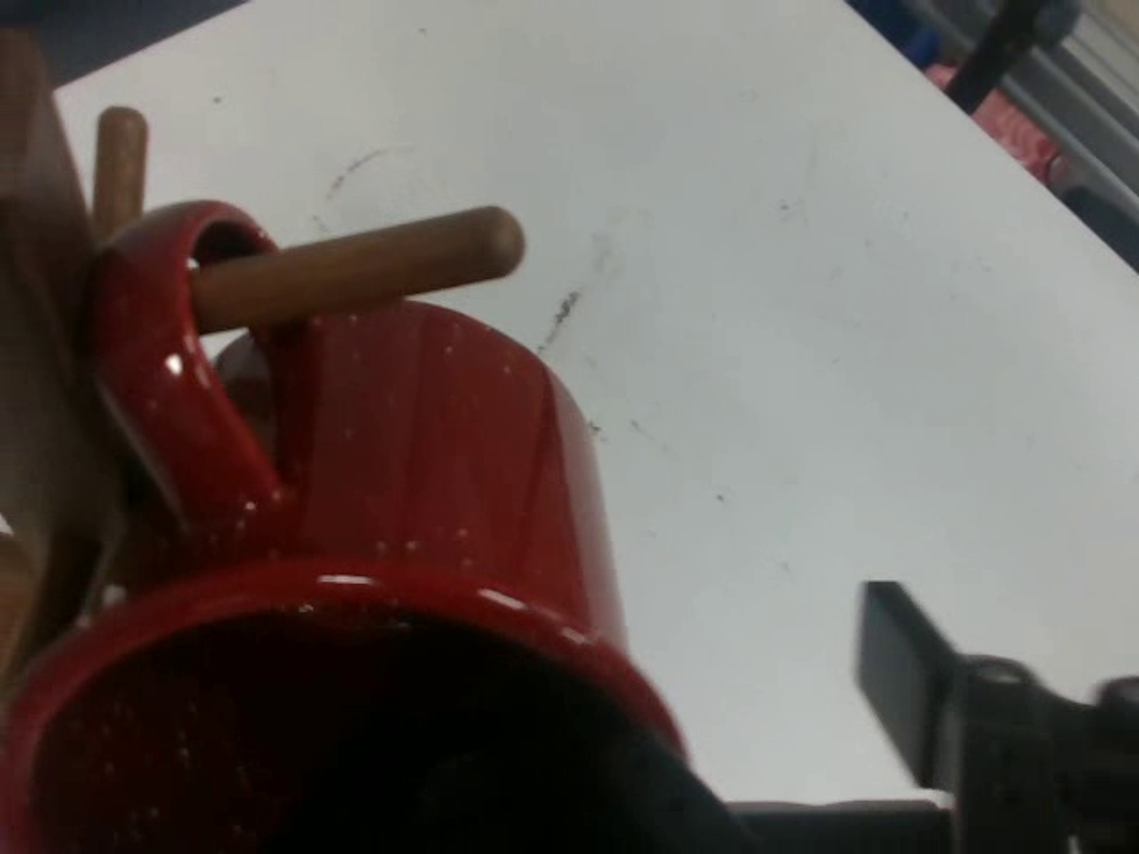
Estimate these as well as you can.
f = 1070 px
Q1. Identify the red mug and give its position relative to the camera as x, y, z in centimeters, using the axes x right, y down, z forward.
A1. -2.2, 0.8, 15.8

Q2. Measured from the camera, what are the coordinates of the wooden peg along x right, y down, z forward? Please use centimeters.
A2. -2.7, -2.0, 13.8

